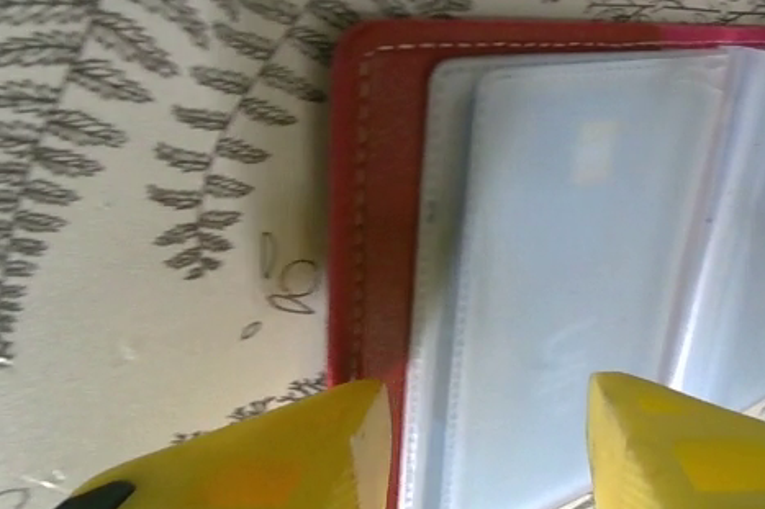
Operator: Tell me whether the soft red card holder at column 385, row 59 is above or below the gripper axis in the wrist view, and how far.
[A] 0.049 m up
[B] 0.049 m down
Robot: A
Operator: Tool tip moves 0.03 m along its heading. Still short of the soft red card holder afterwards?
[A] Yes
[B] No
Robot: B
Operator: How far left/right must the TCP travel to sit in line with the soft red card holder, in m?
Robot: 0.014 m left
